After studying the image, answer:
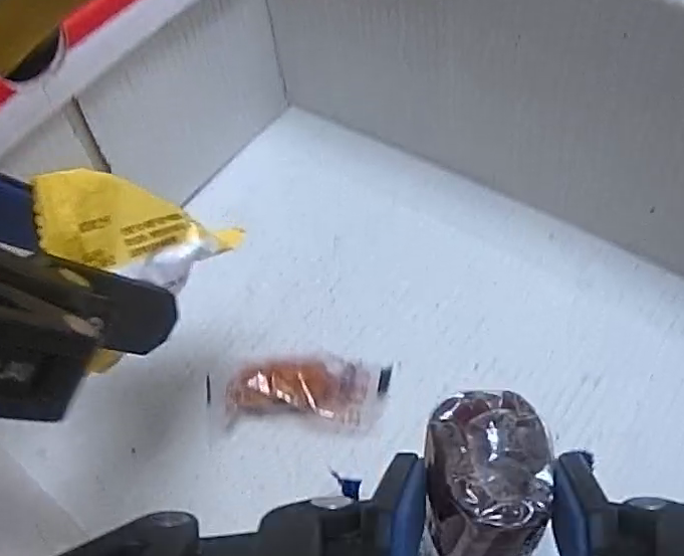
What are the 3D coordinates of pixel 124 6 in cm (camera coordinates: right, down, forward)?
(-8.1, -9.5, 24.7)

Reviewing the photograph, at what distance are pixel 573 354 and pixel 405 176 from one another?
10.6 cm

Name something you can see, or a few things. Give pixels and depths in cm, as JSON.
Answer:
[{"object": "small orange wrapped candy", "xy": [300, 386], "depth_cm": 24.9}, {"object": "dark foil-wrapped snack", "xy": [491, 482], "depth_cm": 13.3}]

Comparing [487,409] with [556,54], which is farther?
[556,54]

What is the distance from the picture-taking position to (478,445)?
13.8 centimetres

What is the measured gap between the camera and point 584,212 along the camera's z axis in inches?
10.53

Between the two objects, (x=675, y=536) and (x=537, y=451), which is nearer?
(x=675, y=536)

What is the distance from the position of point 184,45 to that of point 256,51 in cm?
4.4

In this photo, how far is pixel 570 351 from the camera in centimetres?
24.6

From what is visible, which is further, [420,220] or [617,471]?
[420,220]

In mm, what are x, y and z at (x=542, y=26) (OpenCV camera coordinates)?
(62, -81, 225)

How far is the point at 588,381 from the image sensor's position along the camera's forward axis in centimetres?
23.8

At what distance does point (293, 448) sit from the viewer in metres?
0.24

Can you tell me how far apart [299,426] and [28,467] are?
4.23 inches

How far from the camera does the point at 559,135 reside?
251 mm

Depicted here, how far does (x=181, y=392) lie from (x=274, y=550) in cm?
18.9

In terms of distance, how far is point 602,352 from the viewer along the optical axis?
24.4 centimetres

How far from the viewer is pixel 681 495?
20.8cm
